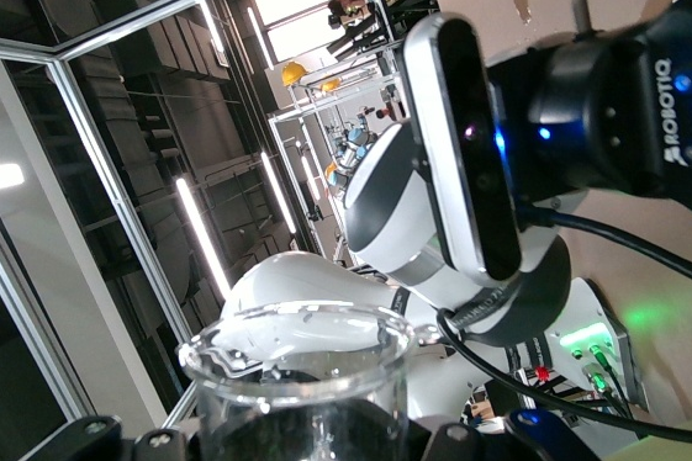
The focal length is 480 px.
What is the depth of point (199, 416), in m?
0.105
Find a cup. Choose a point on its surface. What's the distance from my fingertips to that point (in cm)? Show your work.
Where the fingertips would meet: at (323, 385), depth ≈ 16.4 cm
Cup: at (301, 397), depth ≈ 9.6 cm
Forward = object depth − fingertip depth = 9.6 − 16.4 = -6.8 cm
Right of the fingertips ≈ 0.0 cm
Down from the fingertips ≈ -2.2 cm
Straight-line distance = √(forward² + right² + down²) = √((-6.8)² + 0.0² + (-2.2)²) = 7.1 cm
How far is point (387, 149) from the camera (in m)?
0.325
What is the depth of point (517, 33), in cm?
84.1
